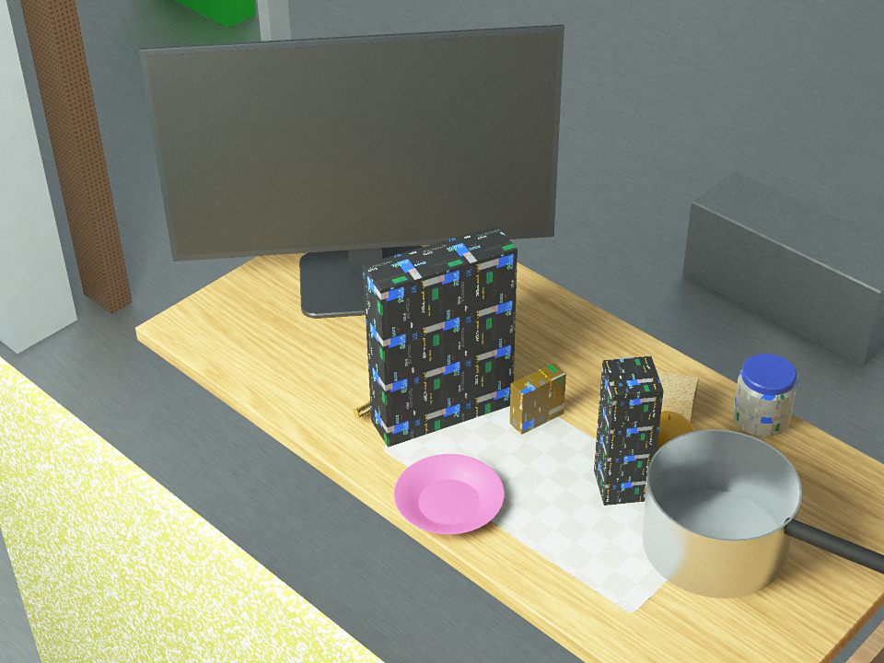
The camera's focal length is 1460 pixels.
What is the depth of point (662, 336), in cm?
365.4
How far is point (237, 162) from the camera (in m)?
2.23
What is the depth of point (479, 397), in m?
2.14
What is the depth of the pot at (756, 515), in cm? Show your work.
Actual span: about 20.5 cm
Opposite edges: (744, 434), (768, 585)
Apparent span = sqrt((768 - 744)^2 + (585 - 434)^2) = 153 px
Depth = focal length * actual span / apparent span = 1460 * 20.5 / 153 = 195.6 cm
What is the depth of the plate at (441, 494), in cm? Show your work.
Actual span: about 15.1 cm
Opposite edges: (394, 494), (503, 494)
Apparent span = 503 - 394 = 109 px
Depth = focal length * actual span / apparent span = 1460 * 15.1 / 109 = 202.3 cm
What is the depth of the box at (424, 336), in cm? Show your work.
Actual span: about 21.5 cm
Opposite edges: (366, 340), (513, 332)
Apparent span = sqrt((513 - 366)^2 + (340 - 332)^2) = 147 px
Depth = focal length * actual span / apparent span = 1460 * 21.5 / 147 = 213.5 cm
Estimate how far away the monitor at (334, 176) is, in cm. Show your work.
Actual span: about 61.7 cm
Opposite edges: (161, 186), (557, 164)
Apparent span = sqrt((557 - 161)^2 + (186 - 164)^2) = 397 px
Depth = focal length * actual span / apparent span = 1460 * 61.7 / 397 = 226.9 cm
